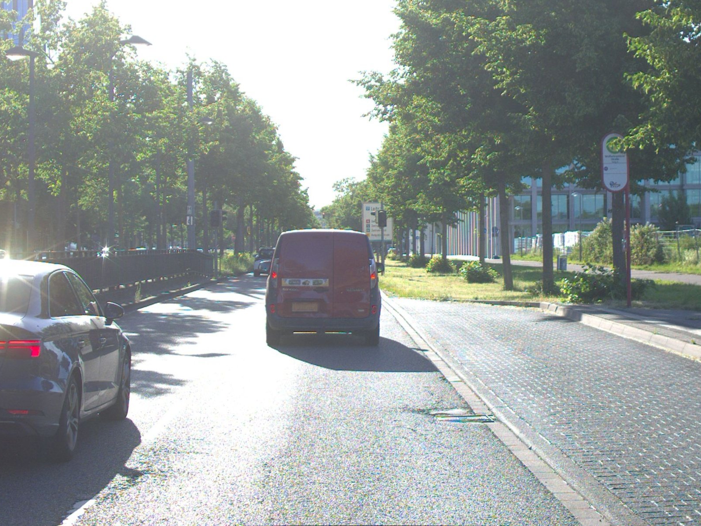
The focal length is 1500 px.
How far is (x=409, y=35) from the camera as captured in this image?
136 ft

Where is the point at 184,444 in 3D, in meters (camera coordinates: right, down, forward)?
(-1.30, 1.41, 11.74)

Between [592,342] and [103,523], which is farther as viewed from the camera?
[592,342]

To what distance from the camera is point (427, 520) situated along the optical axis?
8401 mm

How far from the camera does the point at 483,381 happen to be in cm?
1699

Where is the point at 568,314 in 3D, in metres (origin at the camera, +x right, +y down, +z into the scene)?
(4.28, 1.00, 29.45)

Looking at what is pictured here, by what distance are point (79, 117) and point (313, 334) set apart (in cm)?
1006

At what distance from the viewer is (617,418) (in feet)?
43.1

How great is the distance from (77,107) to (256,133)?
40.9 meters

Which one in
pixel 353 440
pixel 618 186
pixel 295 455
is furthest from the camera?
pixel 618 186

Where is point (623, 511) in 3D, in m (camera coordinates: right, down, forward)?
(1.57, 1.42, 8.66)

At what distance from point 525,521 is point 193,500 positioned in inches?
79.8

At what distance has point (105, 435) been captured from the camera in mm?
12101

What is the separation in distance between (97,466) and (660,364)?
9489mm

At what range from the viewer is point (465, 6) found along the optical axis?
133 ft

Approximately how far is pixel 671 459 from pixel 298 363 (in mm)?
9287

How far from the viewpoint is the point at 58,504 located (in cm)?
879

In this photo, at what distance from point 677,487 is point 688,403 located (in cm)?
475

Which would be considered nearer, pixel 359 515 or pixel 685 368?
pixel 359 515

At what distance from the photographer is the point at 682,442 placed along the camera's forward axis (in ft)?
37.8

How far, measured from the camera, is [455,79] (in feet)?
133

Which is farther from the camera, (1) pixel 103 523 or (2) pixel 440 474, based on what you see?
(2) pixel 440 474

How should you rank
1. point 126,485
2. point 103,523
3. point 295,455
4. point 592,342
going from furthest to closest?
point 592,342 > point 295,455 > point 126,485 > point 103,523
